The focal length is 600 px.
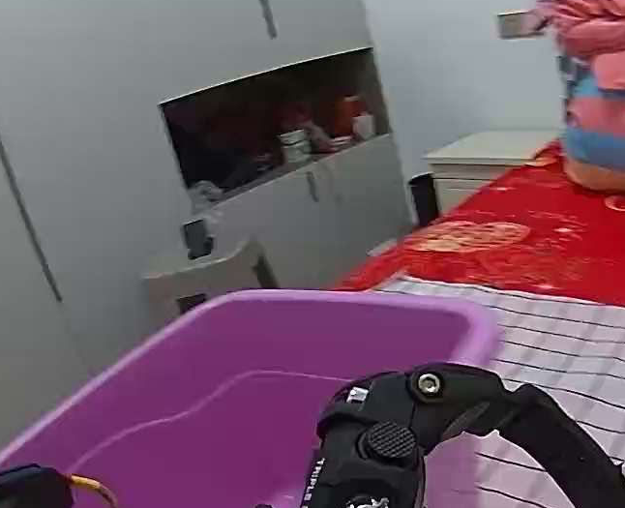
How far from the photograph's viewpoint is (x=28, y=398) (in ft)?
4.956

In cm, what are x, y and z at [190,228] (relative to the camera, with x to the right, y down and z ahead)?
(-31.1, -7.1, 150.9)

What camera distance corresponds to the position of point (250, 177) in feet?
7.138

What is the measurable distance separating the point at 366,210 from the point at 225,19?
96.0cm

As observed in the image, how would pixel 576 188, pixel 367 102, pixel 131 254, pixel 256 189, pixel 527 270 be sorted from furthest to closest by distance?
1. pixel 367 102
2. pixel 256 189
3. pixel 131 254
4. pixel 576 188
5. pixel 527 270

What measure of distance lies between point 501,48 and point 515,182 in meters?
0.961

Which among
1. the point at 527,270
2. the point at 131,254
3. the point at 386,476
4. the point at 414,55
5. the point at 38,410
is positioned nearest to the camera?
the point at 386,476

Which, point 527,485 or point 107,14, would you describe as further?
point 107,14

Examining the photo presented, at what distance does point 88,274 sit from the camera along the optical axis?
5.348 feet

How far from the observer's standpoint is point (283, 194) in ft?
6.961

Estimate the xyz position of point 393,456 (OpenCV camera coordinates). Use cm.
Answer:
(1.3, 3.3, 9.3)

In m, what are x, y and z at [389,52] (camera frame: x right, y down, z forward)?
(0.303, -0.845, 2.362)

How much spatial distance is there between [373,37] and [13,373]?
72.74 inches

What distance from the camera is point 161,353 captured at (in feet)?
1.412

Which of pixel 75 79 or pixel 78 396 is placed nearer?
pixel 78 396

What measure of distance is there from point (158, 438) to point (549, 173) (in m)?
1.146

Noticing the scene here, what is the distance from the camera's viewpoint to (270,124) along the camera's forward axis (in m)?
2.447

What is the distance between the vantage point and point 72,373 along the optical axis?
1605 millimetres

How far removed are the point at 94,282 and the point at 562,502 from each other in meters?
1.492

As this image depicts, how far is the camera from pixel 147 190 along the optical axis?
5.733 feet

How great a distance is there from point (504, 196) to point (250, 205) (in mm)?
1015

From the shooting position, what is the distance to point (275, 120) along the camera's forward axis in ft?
8.102

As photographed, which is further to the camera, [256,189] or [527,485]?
[256,189]
